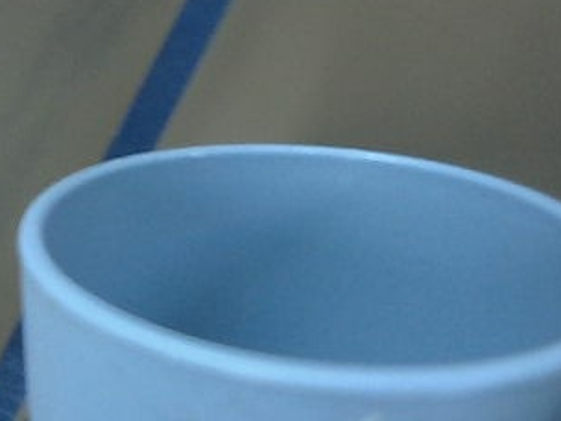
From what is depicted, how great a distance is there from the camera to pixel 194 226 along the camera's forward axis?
0.467 ft

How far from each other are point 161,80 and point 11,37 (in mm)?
36

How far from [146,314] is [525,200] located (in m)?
0.071

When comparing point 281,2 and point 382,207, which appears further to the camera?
point 281,2

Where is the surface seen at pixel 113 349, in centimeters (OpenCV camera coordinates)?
(-1.9, 1.5, 9.6)

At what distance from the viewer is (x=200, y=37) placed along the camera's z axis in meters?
0.201

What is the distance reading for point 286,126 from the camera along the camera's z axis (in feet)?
0.684

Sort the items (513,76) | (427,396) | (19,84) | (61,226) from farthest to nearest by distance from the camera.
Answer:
(513,76) → (19,84) → (61,226) → (427,396)

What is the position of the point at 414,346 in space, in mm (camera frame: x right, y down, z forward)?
(22, 22, 146)

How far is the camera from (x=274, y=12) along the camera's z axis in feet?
0.668

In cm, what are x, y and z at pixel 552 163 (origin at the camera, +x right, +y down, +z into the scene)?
(6.9, -1.2, 22.5)

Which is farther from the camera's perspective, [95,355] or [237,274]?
[237,274]

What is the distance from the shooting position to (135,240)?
13.9 cm

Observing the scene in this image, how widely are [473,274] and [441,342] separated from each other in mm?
13

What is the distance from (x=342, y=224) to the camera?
0.146 metres

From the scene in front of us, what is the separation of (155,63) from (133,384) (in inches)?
4.69

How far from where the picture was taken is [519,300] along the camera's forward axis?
14.7 cm

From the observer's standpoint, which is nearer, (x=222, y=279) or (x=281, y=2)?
(x=222, y=279)

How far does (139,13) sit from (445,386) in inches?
5.19

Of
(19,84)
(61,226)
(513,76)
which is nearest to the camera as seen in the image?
(61,226)

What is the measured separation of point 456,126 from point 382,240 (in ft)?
0.265

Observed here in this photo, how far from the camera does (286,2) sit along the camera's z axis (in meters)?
0.204

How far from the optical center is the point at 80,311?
0.331 ft
